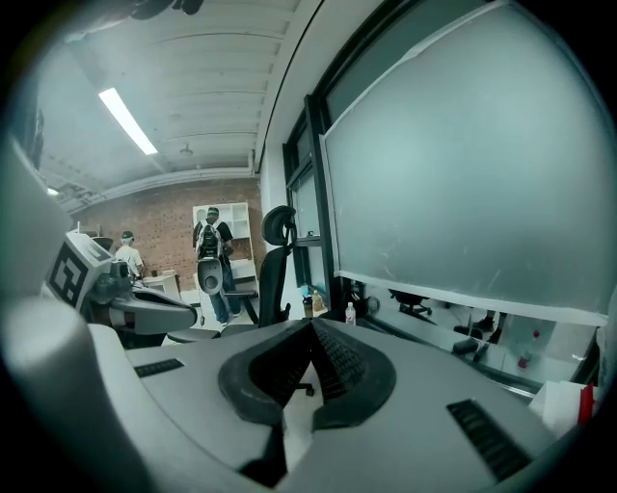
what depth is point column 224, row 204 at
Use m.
2.500 metres.
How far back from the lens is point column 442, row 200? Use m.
0.467 metres.
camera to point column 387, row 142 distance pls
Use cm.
64.4 centimetres.
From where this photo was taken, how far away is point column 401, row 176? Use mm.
623 millimetres.
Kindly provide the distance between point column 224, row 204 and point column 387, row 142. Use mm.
2802 millimetres.
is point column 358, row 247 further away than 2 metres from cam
No.
